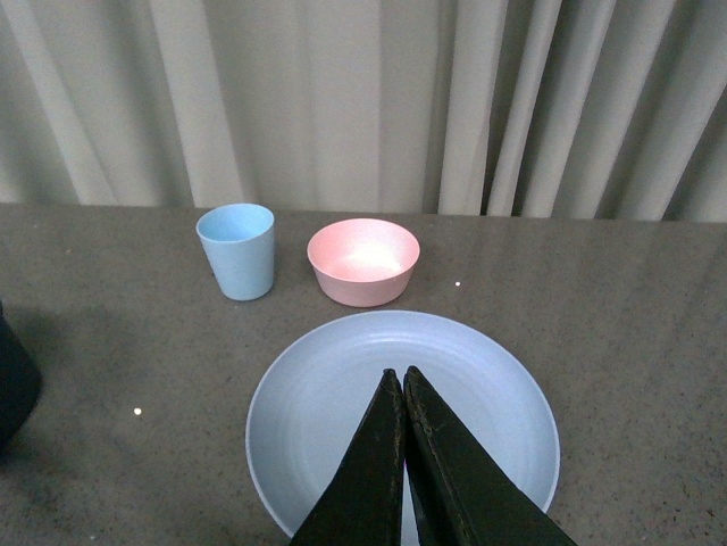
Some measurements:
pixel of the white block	No white block visible
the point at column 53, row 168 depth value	67.6 centimetres
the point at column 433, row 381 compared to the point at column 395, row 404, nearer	The point at column 395, row 404
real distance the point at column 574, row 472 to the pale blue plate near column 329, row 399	19.2 centimetres
